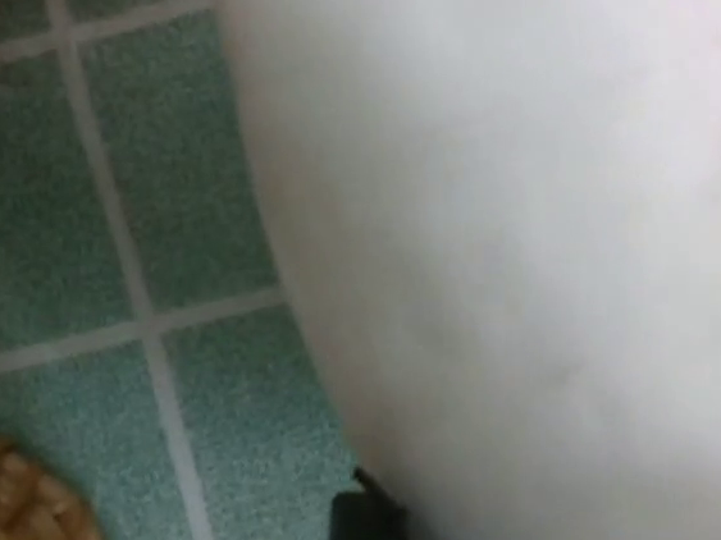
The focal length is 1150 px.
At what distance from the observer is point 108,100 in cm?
16.3

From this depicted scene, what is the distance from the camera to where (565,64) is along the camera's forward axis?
8.8 centimetres

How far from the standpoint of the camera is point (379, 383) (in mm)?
103

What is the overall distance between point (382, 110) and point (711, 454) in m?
0.04

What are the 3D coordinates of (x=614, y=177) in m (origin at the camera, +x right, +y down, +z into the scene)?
(0.019, -0.007, 0.088)

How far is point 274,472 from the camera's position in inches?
6.41

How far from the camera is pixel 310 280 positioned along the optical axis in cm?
10.5

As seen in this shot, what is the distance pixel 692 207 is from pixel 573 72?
1.3cm

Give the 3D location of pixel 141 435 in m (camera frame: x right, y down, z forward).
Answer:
(-0.031, 0.024, 0.163)

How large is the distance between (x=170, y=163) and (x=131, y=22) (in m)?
0.02

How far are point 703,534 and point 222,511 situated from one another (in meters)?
0.09

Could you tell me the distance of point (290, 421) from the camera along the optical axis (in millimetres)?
163

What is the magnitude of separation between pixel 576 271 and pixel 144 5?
0.10m

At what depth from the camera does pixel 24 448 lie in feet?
0.54

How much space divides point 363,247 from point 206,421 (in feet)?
0.24

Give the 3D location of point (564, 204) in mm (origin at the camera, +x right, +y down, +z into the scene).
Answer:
(15, -5, 90)

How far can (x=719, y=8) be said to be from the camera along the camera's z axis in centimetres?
8.9

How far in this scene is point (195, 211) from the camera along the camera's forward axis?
16.3cm

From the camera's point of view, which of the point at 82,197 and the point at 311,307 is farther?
the point at 82,197

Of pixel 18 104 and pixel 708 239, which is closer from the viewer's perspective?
pixel 708 239

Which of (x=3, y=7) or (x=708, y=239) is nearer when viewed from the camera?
(x=708, y=239)
